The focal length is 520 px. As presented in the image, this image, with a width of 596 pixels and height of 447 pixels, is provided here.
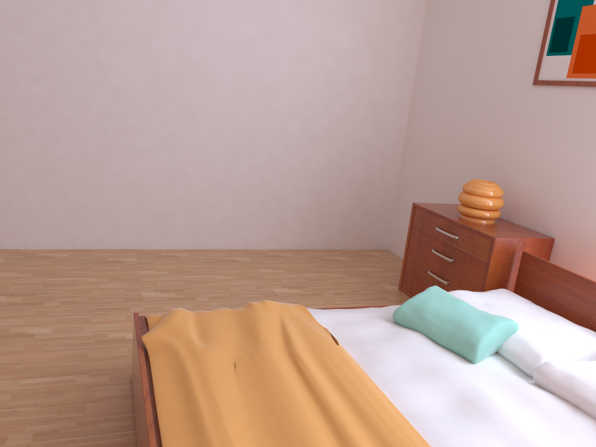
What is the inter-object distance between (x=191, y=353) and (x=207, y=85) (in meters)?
2.38

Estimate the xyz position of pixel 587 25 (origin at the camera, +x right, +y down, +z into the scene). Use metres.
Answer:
(1.51, -1.03, 2.69)

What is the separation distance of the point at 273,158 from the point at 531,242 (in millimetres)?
1960

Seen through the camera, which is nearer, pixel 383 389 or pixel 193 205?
pixel 383 389

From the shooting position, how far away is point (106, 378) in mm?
2160

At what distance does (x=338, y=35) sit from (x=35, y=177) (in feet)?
7.80

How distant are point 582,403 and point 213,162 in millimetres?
2827

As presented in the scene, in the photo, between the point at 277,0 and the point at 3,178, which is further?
the point at 277,0

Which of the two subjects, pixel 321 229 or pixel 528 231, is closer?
pixel 528 231

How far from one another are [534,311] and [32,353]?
228 centimetres

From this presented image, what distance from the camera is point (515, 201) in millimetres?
3139

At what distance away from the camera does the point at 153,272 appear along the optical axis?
3.39 m

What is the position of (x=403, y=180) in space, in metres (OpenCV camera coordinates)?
(0.88, -0.36, 4.33)

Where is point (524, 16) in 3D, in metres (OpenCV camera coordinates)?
(1.36, -1.24, 3.10)

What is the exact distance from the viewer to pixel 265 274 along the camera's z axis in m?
3.59

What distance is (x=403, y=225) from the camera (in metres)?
4.31

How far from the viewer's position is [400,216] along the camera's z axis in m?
4.36

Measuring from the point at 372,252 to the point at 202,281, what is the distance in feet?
5.42

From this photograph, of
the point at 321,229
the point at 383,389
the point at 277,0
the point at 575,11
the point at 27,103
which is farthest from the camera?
the point at 321,229

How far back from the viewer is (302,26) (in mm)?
3777

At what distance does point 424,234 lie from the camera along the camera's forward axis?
3.33 m

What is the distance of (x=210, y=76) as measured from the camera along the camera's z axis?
12.0 ft

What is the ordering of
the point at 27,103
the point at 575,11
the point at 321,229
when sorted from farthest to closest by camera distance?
the point at 321,229
the point at 27,103
the point at 575,11
